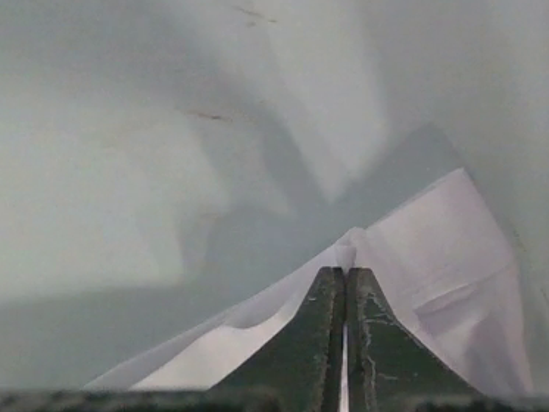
Prompt: Estimate, in the real 3D scene, the distance from the point at column 167, row 68 to the point at column 446, row 174.
[A] 136 millimeters [B] 86 millimeters
Response: [B]

Prompt: Given the point at column 299, row 13 and the point at column 473, row 218, return the one farther from the camera.
[A] the point at column 473, row 218 [B] the point at column 299, row 13
Response: [A]

Prompt: I want the one farther from the camera, the point at column 39, row 46 or the point at column 446, row 174.
[A] the point at column 39, row 46 [B] the point at column 446, row 174
Response: [B]

Prompt: what is distance between the point at column 39, row 46 and the point at column 473, row 218
[A] 129 millimeters [B] 269 millimeters
Response: [A]

Prompt: What's the straight distance from the point at column 377, row 75 over to the point at column 105, row 12?
[A] 72 millimeters [B] 44 millimeters
Response: [A]

Prompt: what is distance of the point at column 105, row 12 to the camera
[A] 471 millimeters [B] 272 millimeters [C] 91 millimeters [D] 157 millimeters
Response: [D]

Prompt: Say the depth of the point at column 377, row 75.
[A] 109 millimeters [B] 444 millimeters [C] 174 millimeters [D] 278 millimeters
Response: [C]

